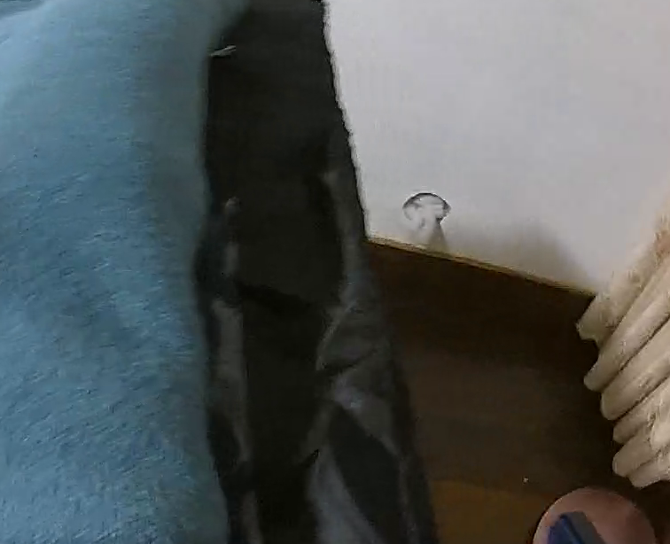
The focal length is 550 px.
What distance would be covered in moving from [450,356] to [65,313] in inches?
41.01

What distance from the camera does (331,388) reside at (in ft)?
0.497

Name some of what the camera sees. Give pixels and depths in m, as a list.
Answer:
- brown wooden floor (499, 385): 1.063 m
- black shiny cover (322, 456): 0.138 m

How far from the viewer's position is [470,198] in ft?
3.212

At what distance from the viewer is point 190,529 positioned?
88 millimetres

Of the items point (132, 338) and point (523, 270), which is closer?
point (132, 338)

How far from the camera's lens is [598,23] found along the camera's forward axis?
26.73 inches

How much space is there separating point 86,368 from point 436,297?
1.070 meters

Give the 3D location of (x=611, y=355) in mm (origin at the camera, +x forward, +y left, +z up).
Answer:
(966, -538, -149)

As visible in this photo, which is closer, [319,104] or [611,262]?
[319,104]

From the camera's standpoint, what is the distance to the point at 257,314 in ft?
0.536

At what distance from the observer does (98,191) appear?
12.4 cm

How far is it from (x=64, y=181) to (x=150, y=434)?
0.070 m

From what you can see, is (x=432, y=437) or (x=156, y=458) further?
(x=432, y=437)

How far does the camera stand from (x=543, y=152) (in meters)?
0.872

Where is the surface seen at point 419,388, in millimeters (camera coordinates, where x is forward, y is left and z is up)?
(1041, -165, -225)

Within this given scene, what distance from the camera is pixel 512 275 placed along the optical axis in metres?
1.072

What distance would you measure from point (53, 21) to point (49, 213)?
0.320 ft
